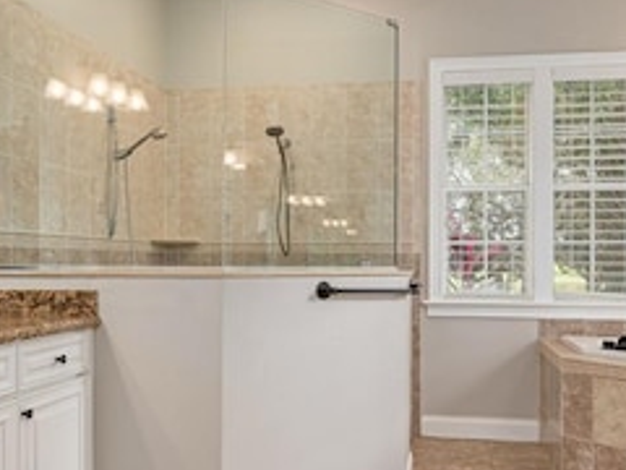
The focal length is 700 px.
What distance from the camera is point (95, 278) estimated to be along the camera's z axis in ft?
8.54

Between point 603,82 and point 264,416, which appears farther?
point 603,82

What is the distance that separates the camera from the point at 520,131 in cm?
424

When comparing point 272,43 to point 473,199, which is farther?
point 473,199

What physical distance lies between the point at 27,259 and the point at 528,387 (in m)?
2.88

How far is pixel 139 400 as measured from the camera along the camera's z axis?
2555mm

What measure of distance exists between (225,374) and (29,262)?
3.46ft

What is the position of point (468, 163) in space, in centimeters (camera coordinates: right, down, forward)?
(97, -43, 430)

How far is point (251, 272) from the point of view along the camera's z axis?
2636 mm

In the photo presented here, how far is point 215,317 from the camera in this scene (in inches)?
98.9

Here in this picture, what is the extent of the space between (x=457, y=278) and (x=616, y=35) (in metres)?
1.71

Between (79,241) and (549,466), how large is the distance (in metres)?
2.64

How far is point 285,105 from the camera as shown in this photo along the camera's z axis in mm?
3589

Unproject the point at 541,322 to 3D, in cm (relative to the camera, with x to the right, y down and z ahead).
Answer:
(139, 54, 413)

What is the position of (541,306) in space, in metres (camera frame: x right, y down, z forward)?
(1.39, 0.44, 4.12)

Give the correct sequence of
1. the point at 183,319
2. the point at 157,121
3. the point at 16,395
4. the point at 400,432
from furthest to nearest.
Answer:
the point at 157,121
the point at 400,432
the point at 183,319
the point at 16,395

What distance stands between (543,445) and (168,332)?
2.56m

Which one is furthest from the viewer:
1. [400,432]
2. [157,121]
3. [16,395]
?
[157,121]

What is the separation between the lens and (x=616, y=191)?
162 inches

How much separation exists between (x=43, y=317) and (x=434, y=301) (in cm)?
244

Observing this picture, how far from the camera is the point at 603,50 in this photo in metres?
4.13

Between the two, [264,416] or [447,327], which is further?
[447,327]

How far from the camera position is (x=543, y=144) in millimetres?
4179
